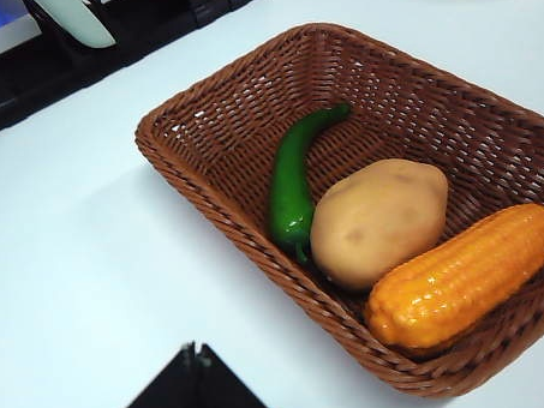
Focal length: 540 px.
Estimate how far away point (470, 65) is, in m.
0.477
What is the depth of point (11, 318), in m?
0.406
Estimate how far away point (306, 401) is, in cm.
31.9
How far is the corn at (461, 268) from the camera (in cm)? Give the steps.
Physical size ≈ 4.3 cm
Opposite edges: (446, 241), (487, 313)
Size in pixels = √((487 - 446)² + (313 - 241)²) = 83 px
Distance from the camera = focal length · physical size / size in pixels = 540 · 4.3 / 83 = 28.0 cm
